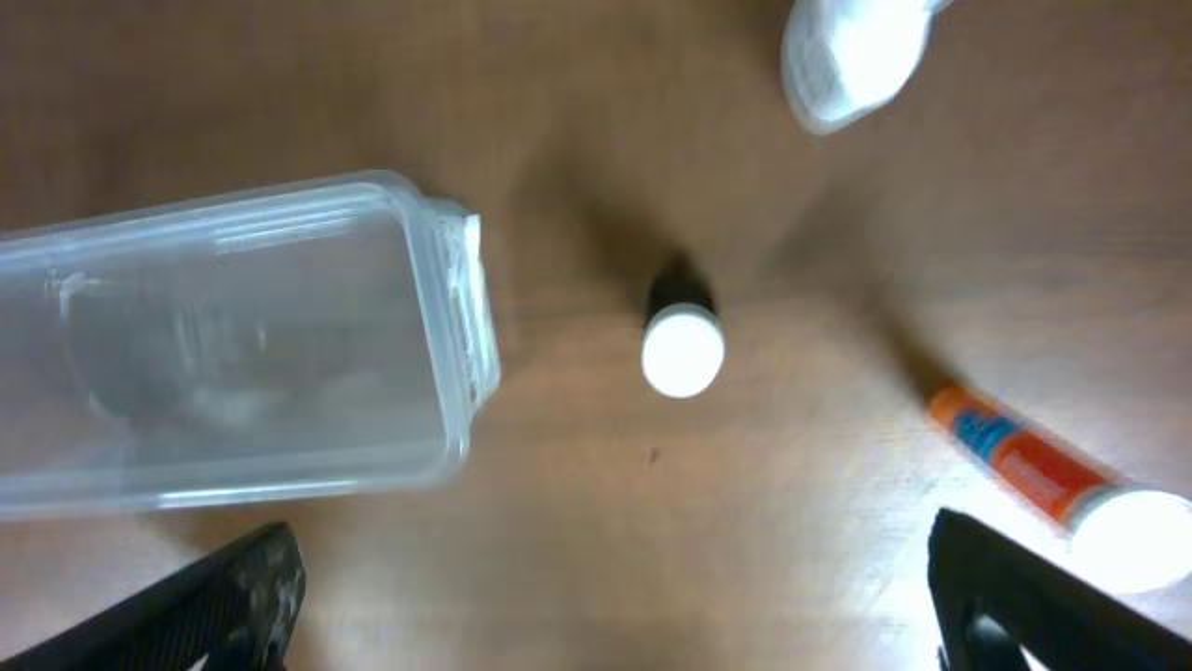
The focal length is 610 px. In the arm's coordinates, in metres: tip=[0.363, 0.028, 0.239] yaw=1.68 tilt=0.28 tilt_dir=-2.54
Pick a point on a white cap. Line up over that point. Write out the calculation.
White cap: pixel (684, 338)
Where the gripper would land: (641, 360)
Offset right in the image ~ 0.016 m
Offset up in the image ~ 0.008 m
Image right, in the arm's axes = (cos(yaw), sin(yaw)) = (cos(1.68), sin(1.68)) = (-0.109, 0.994)
Image up, in the arm's axes = (-sin(yaw), cos(yaw)) = (-0.994, -0.109)
Move = offset right * image right + offset up * image up = 0.016 * (-0.109, 0.994) + 0.008 * (-0.994, -0.109) = (-0.010, 0.015) m
Target = tip + move = (0.363, 0.028) + (-0.010, 0.015) = (0.353, 0.043) m
Length of the move = sqrt((-0.010)**2 + 0.015**2) = 0.018 m
Already lined up (within 0.02 m)? 0.018 < 0.02, so yes
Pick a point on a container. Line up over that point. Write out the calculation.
Container: pixel (250, 360)
Where the gripper would land: (641, 360)
Offset right in the image ~ -0.253 m
Offset up in the image ~ -0.037 m
Image right, in the arm's axes = (cos(yaw), sin(yaw)) = (cos(1.68), sin(1.68)) = (-0.109, 0.994)
Image up, in the arm's axes = (-sin(yaw), cos(yaw)) = (-0.994, -0.109)
Move = offset right * image right + offset up * image up = -0.253 * (-0.109, 0.994) + (-0.037) * (-0.994, -0.109) = (0.064, -0.247) m
Target = tip + move = (0.363, 0.028) + (0.064, -0.247) = (0.427, -0.219) m
Length of the move = sqrt(0.064**2 + (-0.247)**2) = 0.255 m
Already lined up (within 0.02 m)? 0.255 >= 0.02, so no
